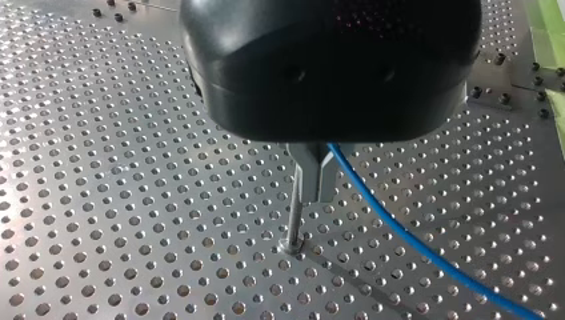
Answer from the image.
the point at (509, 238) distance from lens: 12.8 inches
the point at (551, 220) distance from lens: 13.3 inches
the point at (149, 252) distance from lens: 11.7 inches
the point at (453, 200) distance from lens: 13.6 inches
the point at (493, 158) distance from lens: 15.0 inches
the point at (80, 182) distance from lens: 13.3 inches
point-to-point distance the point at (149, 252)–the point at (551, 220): 12.7 inches
